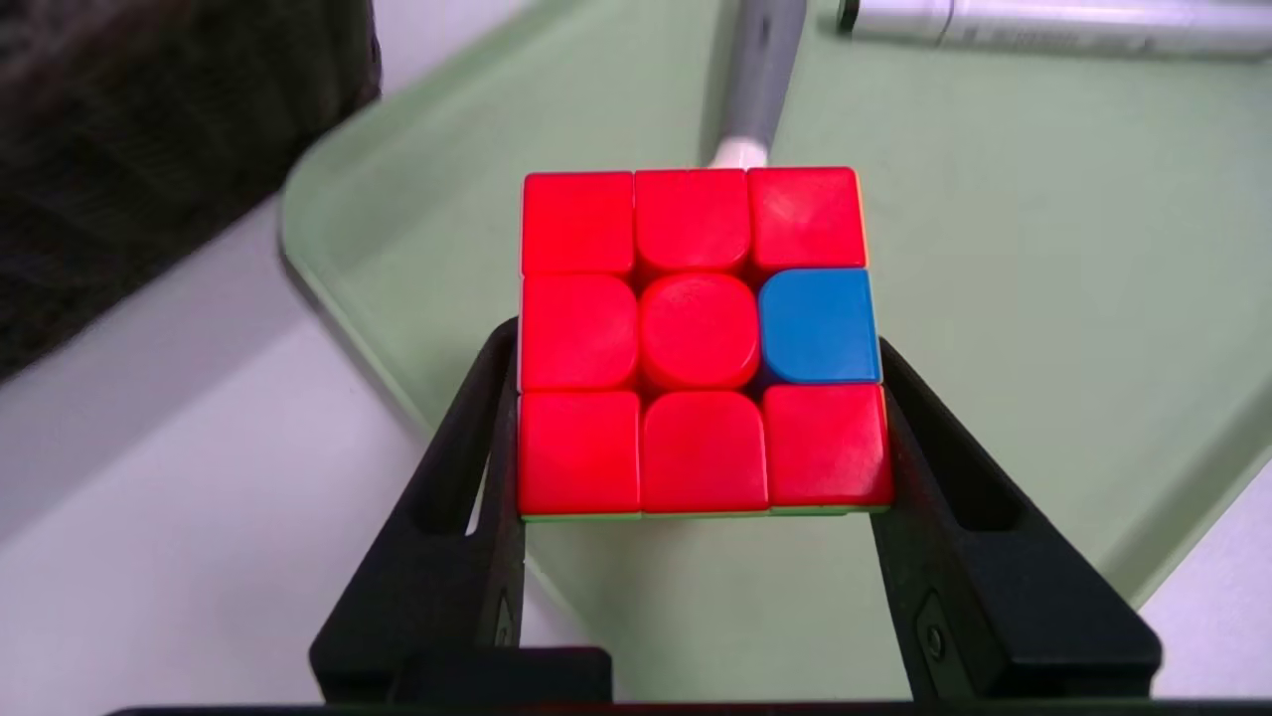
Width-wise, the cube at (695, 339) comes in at 6 cm.
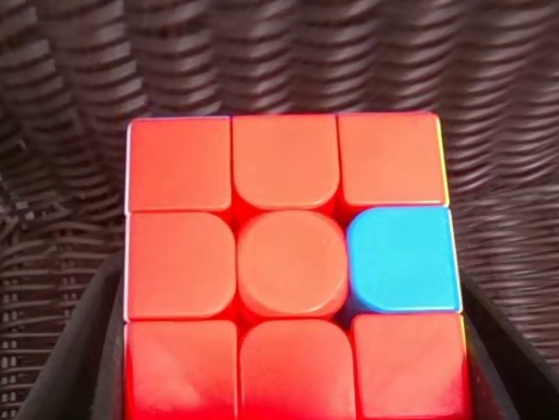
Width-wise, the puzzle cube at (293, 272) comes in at 2 cm.
